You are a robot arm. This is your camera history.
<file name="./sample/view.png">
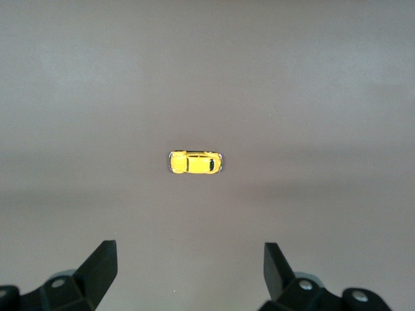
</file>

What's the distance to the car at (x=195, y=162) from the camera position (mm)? 510 millimeters
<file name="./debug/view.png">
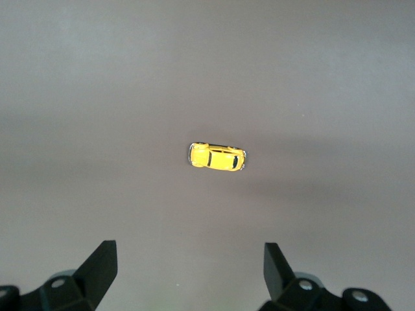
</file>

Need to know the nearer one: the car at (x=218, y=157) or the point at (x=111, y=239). The car at (x=218, y=157)
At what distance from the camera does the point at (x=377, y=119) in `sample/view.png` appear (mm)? 532 millimeters
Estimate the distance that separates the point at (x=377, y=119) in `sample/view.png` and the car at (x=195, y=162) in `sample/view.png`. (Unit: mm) 399 millimeters
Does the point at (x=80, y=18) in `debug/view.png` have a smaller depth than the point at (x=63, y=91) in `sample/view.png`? Yep
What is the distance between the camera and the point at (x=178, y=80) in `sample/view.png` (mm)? 507 millimeters
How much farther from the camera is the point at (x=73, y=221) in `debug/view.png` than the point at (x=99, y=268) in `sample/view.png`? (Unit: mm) 417 millimeters
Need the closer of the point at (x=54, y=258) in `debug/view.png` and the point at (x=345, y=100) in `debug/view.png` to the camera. The point at (x=345, y=100) in `debug/view.png`
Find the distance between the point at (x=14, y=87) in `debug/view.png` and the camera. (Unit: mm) 466 millimeters
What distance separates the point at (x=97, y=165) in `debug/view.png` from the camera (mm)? 509 millimeters
